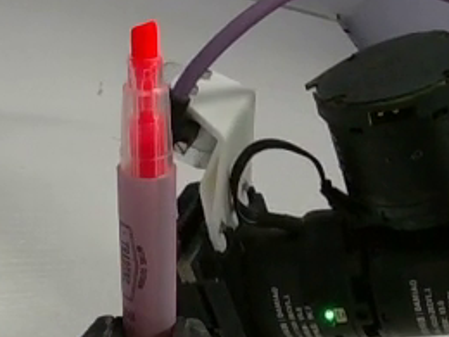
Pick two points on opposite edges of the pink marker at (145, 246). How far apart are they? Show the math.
Actual size ≈ 1.0 cm
Opposite edges: (121, 246), (175, 246)
Size in the image = 175 - 121 = 54 px
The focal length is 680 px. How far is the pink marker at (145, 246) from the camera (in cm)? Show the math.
Depth = focal length × actual size / size in the image = 680 × 1.0 / 54 = 12.6 cm
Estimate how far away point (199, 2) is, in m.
0.712
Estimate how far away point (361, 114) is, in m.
0.229
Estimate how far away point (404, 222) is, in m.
0.248
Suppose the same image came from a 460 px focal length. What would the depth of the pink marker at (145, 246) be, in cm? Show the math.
Depth = focal length × actual size / size in the image = 460 × 1.0 / 54 = 8.5 cm
